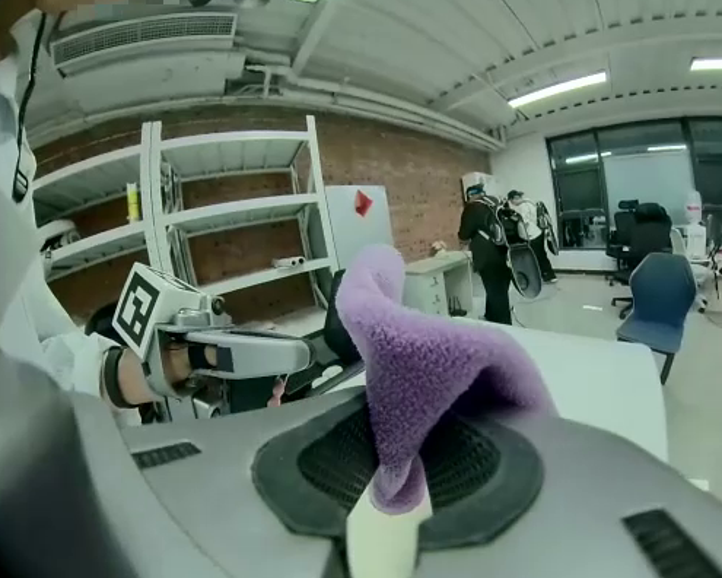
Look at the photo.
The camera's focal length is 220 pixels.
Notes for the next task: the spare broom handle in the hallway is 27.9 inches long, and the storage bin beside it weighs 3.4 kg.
Q1. Estimate the distance from the camera to pixel (225, 253). Roughly is fine.
A1. From the look of it, pixel (225, 253) is 6ft from the camera.

Q2. How far off is pixel (464, 308) from whoever took this picture? Roughly is fine.
A2. The image puts pixel (464, 308) at a depth of 9ft.

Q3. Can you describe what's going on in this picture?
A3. A gripper holds a piece of fuzzy fabric in a workshop-like room with shelving, chairs, a second gripper on the left and people standing in the background.

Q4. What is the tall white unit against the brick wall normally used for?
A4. It is a set of shelves, normally used for storing things.

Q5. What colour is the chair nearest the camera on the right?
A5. The chair is blue.

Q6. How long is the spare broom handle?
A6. 27.9 inches

